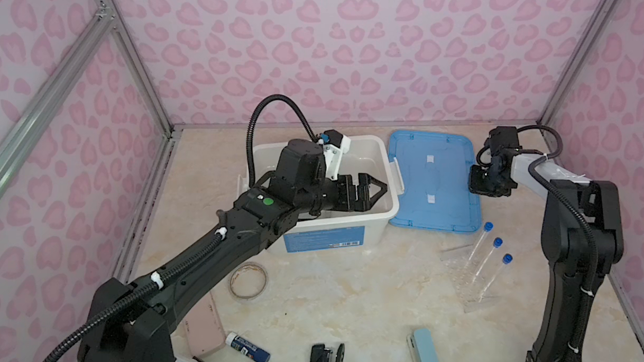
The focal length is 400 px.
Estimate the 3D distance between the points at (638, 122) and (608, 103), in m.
0.110
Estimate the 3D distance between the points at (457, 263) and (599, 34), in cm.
68.0
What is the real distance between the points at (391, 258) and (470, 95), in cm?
56.2
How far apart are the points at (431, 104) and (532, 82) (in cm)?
29.4
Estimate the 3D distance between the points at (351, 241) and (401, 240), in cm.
13.4
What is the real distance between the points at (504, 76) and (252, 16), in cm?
71.9
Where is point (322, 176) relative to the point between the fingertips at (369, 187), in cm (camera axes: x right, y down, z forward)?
-9.2, -2.5, -4.3
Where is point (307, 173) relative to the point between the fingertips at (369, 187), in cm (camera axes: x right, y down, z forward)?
-11.1, -3.5, -15.7
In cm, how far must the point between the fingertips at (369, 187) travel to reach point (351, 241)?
20.2
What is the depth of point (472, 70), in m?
1.120
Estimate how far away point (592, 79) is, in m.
1.044
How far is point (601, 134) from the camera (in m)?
1.024
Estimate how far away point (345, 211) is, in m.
0.689
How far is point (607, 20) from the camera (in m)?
0.966
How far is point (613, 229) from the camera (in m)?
0.585
